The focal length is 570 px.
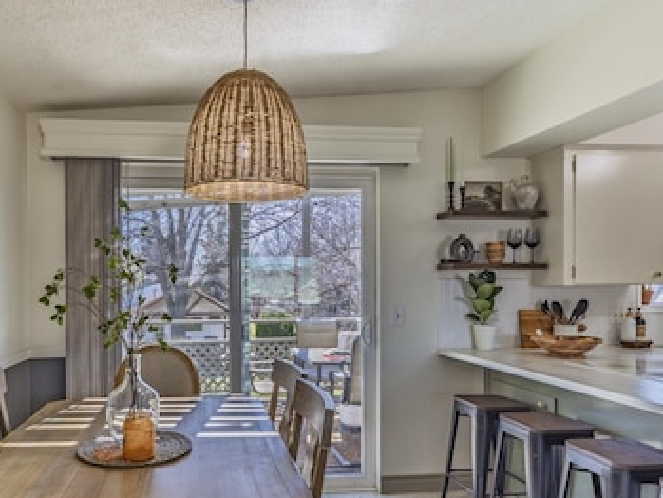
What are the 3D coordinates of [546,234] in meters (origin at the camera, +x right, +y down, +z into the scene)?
(1.28, -0.07, 3.76)

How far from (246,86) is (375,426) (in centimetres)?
245

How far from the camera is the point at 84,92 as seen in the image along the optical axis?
303 centimetres

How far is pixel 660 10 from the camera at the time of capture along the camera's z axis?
248cm

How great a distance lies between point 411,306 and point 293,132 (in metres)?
1.99

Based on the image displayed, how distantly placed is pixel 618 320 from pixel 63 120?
3.60m

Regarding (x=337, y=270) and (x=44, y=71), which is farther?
(x=337, y=270)

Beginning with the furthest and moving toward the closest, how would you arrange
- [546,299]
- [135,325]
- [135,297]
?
1. [546,299]
2. [135,297]
3. [135,325]

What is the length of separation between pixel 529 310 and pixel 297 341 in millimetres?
1477

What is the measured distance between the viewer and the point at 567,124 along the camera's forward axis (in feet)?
10.1

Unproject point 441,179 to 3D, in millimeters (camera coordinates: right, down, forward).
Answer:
(665, -422, 3799)

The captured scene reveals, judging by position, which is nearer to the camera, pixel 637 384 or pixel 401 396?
pixel 637 384

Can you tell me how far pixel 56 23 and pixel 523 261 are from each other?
2.94 meters

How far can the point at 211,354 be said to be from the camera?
3425 mm

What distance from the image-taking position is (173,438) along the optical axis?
6.25 feet

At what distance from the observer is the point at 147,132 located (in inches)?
126

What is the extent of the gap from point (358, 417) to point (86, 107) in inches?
99.4

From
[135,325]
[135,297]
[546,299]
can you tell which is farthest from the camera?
[546,299]

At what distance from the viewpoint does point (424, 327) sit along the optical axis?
371cm

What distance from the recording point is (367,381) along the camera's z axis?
366cm

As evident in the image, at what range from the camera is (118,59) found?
2693 mm

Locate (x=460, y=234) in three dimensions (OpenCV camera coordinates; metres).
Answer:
(0.78, -0.08, 3.78)

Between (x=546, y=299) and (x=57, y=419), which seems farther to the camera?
(x=546, y=299)
